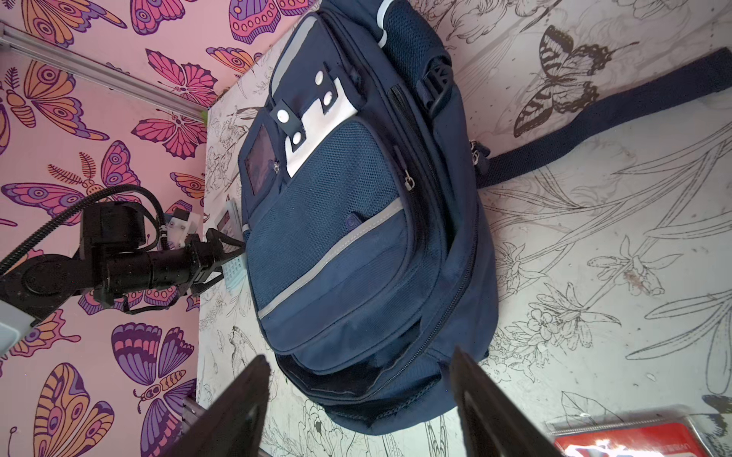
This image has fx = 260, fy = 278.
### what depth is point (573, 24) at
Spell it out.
twenty-two centimetres

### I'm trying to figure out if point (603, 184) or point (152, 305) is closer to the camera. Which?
point (603, 184)

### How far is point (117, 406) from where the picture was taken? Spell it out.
fifty-six centimetres

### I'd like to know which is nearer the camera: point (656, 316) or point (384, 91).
point (656, 316)

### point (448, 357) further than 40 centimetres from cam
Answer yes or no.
no

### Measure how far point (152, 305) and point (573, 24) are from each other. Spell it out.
eighty-seven centimetres

